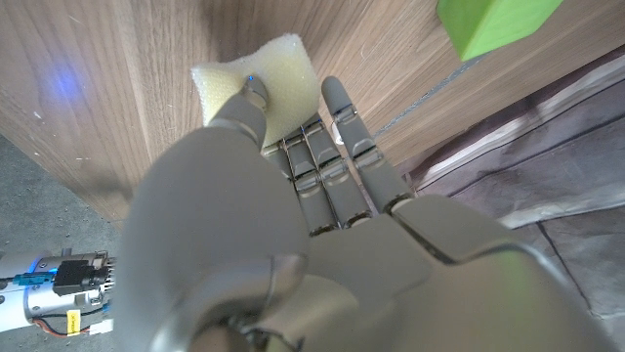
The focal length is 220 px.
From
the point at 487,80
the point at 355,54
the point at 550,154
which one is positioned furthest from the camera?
the point at 550,154

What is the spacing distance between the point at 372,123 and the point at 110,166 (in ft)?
1.279

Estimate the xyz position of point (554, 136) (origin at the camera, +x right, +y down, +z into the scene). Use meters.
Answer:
(0.471, -0.079, 0.416)

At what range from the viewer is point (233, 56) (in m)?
0.185

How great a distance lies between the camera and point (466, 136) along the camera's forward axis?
0.518 meters

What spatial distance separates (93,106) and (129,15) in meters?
0.105

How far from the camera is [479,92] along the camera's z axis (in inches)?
14.28

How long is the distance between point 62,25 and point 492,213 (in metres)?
0.700

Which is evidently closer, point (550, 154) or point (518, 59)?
point (518, 59)

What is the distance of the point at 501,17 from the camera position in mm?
146

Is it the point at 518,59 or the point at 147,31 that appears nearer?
the point at 147,31

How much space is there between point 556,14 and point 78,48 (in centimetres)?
44.7

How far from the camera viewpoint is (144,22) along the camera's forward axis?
145 mm

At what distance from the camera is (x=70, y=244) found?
2.123 ft

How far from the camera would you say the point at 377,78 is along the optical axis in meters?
0.261

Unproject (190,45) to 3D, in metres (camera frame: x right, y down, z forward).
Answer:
(-0.090, -0.096, 0.167)

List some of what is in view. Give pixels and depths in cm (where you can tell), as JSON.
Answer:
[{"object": "green block", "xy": [497, 22], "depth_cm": 15.0}, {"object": "sponge", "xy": [283, 72]}]

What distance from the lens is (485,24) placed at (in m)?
0.150
